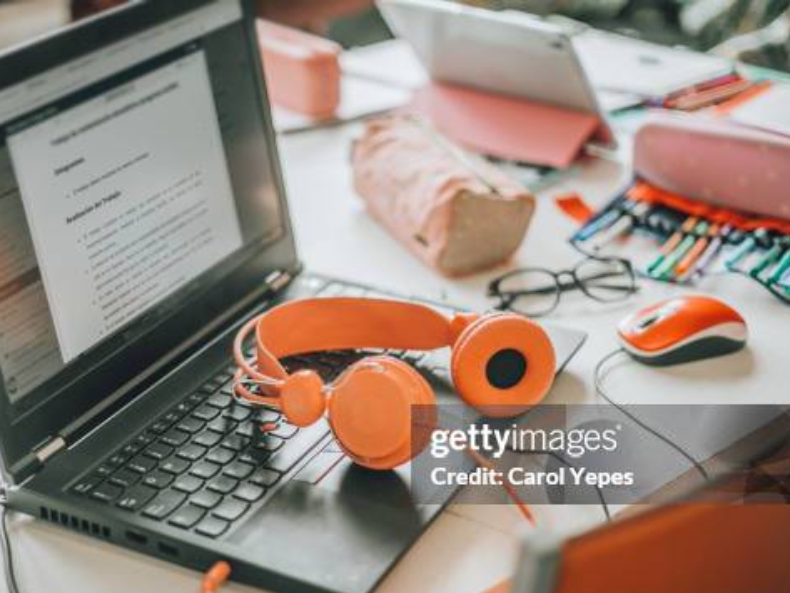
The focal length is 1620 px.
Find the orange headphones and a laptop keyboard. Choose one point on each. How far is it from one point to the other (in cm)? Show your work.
Orange headphones: at (388, 381), depth: about 98.5 cm
Laptop keyboard: at (212, 450), depth: about 102.5 cm
Difference in the image plane: about 11.8 cm
Depth difference = 102.5 - 98.5 = 4.0 cm
Straight-line distance = sqrt(difference in the image plane^2 + depth difference^2) = sqrt(11.8^2 + 4.0^2) = 12.5 cm
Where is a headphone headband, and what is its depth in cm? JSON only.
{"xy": [344, 328], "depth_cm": 112.1}
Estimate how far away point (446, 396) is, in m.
1.082
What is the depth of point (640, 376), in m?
1.135
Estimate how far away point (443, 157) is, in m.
1.310
